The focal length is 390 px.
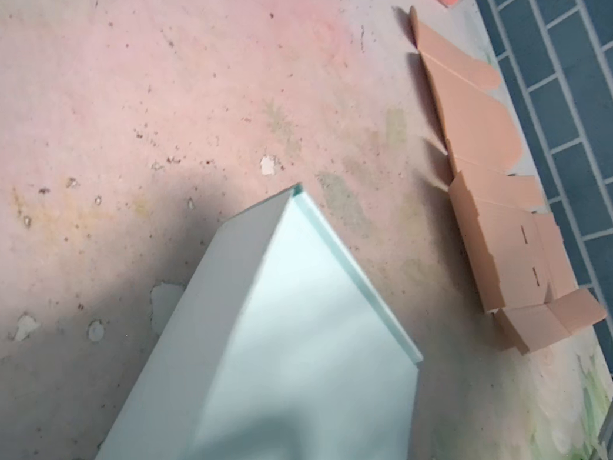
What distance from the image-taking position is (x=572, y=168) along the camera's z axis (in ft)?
2.29

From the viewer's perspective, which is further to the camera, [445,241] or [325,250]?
[445,241]

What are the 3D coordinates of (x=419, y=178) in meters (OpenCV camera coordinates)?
(0.087, -0.036, 0.367)

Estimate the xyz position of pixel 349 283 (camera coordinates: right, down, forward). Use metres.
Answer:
(0.015, 0.021, 0.162)

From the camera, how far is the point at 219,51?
22.4 centimetres

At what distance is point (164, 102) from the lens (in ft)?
0.60

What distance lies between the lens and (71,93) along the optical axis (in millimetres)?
148

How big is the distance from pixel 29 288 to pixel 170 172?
79mm

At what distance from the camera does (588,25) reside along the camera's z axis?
0.68 metres

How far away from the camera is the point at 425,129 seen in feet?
1.35

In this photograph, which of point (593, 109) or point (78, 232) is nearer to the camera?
point (78, 232)

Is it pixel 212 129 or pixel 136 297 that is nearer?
pixel 136 297

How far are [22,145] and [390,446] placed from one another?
174 mm

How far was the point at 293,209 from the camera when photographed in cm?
14.5

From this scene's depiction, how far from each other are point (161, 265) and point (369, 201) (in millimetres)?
176

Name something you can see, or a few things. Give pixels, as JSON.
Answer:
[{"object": "box", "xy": [270, 359]}]

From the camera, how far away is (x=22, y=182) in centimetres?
12.2

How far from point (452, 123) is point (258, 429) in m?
0.41
